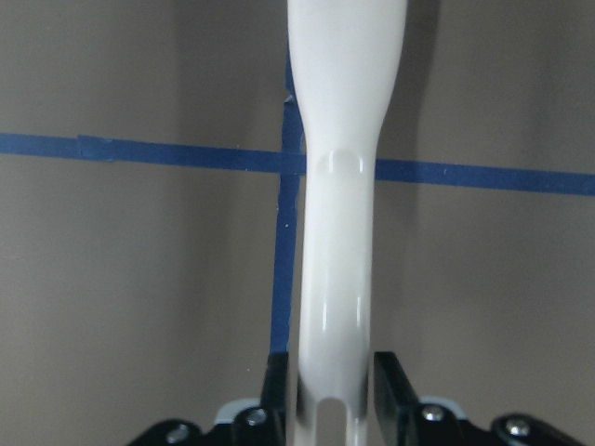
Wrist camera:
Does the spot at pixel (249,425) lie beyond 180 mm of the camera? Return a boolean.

false

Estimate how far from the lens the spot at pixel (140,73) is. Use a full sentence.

The distance between the lens and the spot at pixel (140,73) is 193 mm.

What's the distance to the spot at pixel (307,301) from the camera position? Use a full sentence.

The spot at pixel (307,301) is at a depth of 148 mm.

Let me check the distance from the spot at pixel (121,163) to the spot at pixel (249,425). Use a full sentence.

The segment joining the spot at pixel (121,163) and the spot at pixel (249,425) has a length of 143 mm.

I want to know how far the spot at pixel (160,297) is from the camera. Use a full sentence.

Looking through the camera, the spot at pixel (160,297) is about 222 mm away.

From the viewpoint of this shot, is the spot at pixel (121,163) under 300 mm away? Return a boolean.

true

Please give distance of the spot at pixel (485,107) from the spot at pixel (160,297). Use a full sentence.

The spot at pixel (160,297) lies at a distance from the spot at pixel (485,107) of about 181 mm.

